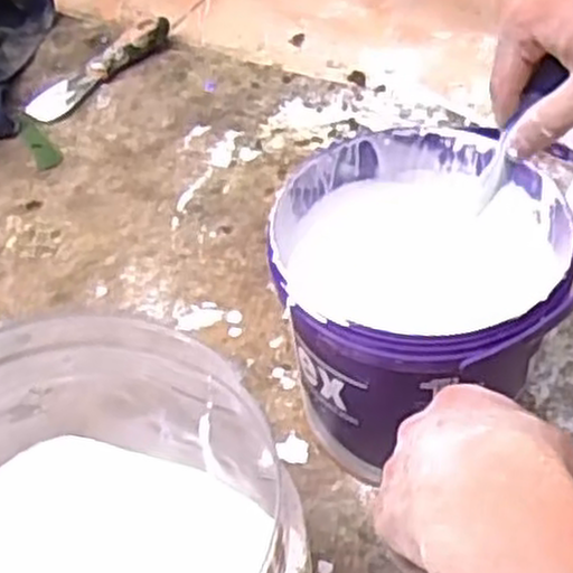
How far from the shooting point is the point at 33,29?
3.577 feet

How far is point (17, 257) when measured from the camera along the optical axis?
0.81 meters

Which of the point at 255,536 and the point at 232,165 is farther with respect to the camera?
the point at 232,165

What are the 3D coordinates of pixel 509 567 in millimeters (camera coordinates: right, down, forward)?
(69, 87, 265)

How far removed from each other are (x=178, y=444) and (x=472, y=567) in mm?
310

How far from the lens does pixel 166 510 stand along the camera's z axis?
22.33 inches

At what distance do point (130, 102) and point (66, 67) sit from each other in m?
0.12

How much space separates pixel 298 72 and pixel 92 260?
352 millimetres

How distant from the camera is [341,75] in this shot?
999 millimetres

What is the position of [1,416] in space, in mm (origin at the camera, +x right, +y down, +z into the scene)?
(-181, 83, 566)

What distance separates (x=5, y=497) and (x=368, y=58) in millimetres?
657

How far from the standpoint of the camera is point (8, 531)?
571 mm

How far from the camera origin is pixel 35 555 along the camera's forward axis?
56.0cm

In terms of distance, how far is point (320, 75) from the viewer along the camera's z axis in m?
1.00

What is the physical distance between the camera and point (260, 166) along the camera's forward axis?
0.87m

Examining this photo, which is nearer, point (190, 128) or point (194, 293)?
point (194, 293)

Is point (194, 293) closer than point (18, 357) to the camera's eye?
No

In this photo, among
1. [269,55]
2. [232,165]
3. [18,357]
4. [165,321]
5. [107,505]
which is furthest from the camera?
[269,55]

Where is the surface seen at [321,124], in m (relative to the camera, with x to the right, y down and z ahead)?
(0.038, -0.172, 0.926)

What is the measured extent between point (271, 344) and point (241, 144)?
0.27 m

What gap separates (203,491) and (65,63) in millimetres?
641

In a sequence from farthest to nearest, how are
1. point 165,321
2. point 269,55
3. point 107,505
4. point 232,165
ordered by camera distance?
point 269,55 > point 232,165 > point 165,321 > point 107,505

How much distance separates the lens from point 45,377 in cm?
54.9
